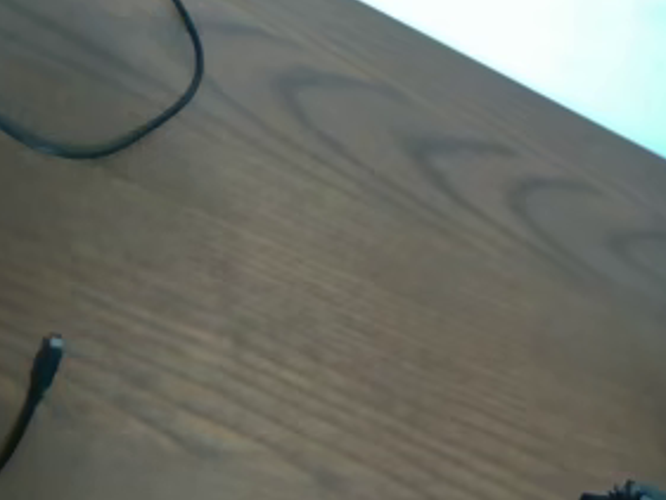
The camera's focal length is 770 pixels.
- Is it pixel (306,389) or pixel (114,472) that's farther from the camera?
= pixel (306,389)
- Distance of pixel (610,292) from the lens? Give it in mm. A rough figure will do.
= 636
- Are the camera and pixel (605,370) separated by more than 300 mm? True or false?
= true
- From the camera, how far is pixel (186,273)? Give it in mm. A rough figure will do.
= 449
- What's the camera depth reading for pixel (586,13)? Give it in mm. A rough figure will do.
= 576
